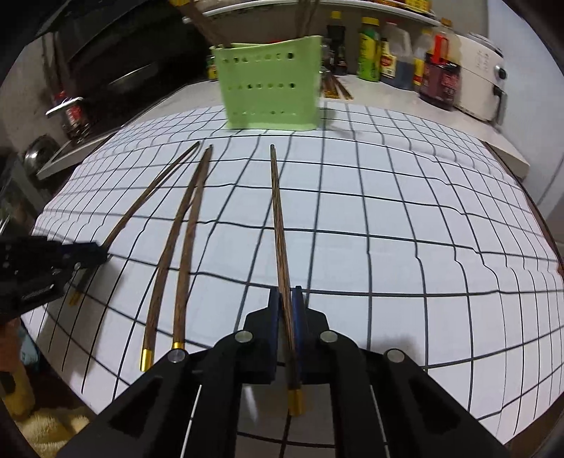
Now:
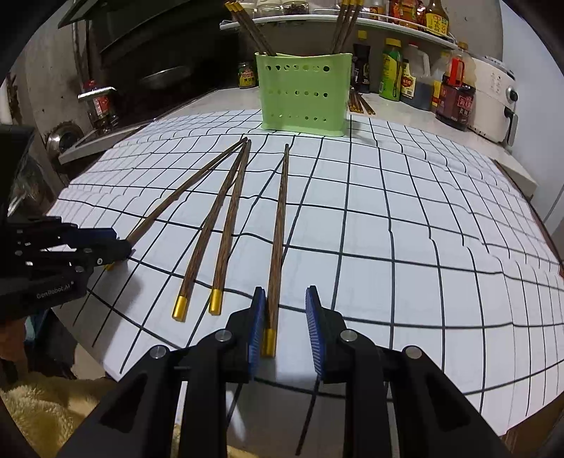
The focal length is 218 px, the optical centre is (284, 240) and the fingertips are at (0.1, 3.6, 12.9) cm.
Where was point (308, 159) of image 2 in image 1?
[275, 163]
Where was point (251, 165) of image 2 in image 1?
[211, 178]
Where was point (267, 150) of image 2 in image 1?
[229, 157]
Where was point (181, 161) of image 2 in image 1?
[142, 177]
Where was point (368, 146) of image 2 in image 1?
[344, 140]
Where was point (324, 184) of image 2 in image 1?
[292, 195]
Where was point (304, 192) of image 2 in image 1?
[268, 209]
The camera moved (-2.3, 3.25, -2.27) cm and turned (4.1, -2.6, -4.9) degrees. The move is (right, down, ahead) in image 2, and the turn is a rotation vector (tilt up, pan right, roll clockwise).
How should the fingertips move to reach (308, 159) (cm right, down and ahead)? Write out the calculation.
In image 1: (275, 163)
Lens distortion: too large to triangulate
Estimated depth ~ 25.0 cm
Right of the camera ~ 2.9 cm
Down from the camera ~ -9.9 cm
From the fingertips = (right, down, depth) - fingertips = (2.9, -9.9, 25.0) - (0.1, 3.6, 12.9) = (2.8, -13.5, 12.1) cm
Would the fingertips close on that exact spot? no
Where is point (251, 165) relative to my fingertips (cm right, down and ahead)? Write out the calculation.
In image 1: (211, 178)
Lens distortion: small
With the camera's turn undone = (211, 178) rotated by (-4.1, 2.6, 4.9) degrees = (228, 190)
Disparity in y = 190 - 165 = 25 px
Pixels from centre = 190 - 240 = -50 px
Depth = (focal length * move down - pixels from centre * move ahead) / disparity = (218 * 3.25 - (-50) * (-2.27)) / 25 = (708.5 - 113.5) / 25 = 595 / 25 = 23.8 cm
Right of the camera ~ -3.8 cm
Down from the camera ~ -8.7 cm
From the fingertips = (right, down, depth) - fingertips = (-3.8, -8.7, 23.8) - (0.1, 3.6, 12.9) = (-3.9, -12.3, 10.9) cm
Would the fingertips close on that exact spot? no
